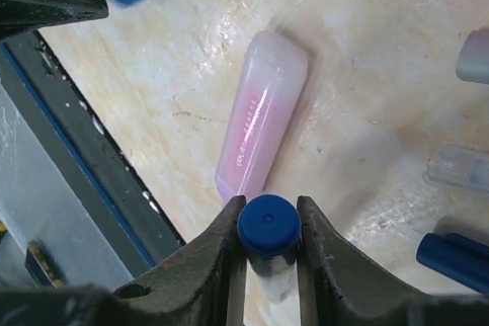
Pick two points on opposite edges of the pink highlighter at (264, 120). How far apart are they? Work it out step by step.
Real size: about 2.1 cm
Edge pixels: (232, 112), (285, 126)
Apparent size = sqrt((285 - 232)^2 + (126 - 112)^2) = 55 px
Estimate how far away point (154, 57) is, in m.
0.216
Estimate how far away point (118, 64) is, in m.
0.244
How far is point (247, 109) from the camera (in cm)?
16.2
